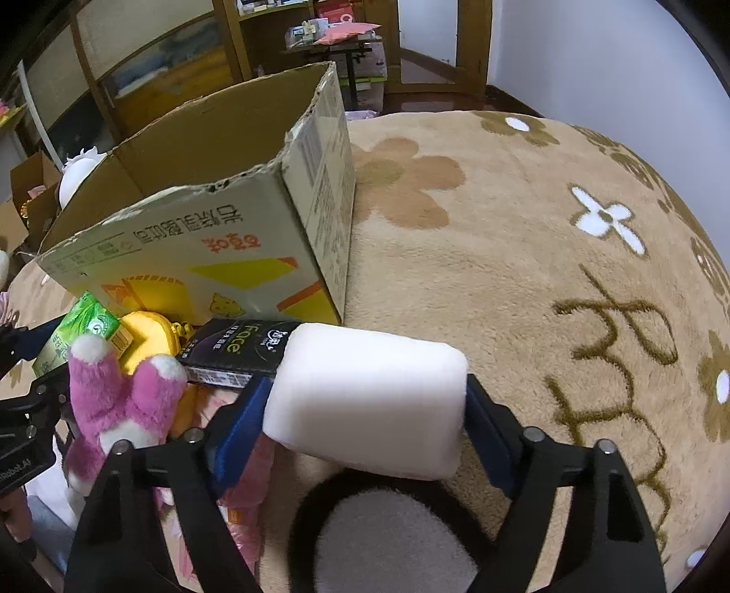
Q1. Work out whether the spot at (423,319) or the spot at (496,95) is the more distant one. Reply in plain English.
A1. Probably the spot at (496,95).

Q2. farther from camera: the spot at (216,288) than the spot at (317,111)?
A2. Yes.

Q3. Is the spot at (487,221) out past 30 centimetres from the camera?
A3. No.

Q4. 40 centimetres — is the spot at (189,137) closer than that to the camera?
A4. Yes.

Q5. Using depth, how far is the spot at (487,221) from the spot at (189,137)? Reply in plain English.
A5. I'd say 25.8 centimetres.

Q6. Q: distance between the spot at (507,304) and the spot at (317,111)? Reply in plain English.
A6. I'd say 14.8 centimetres.

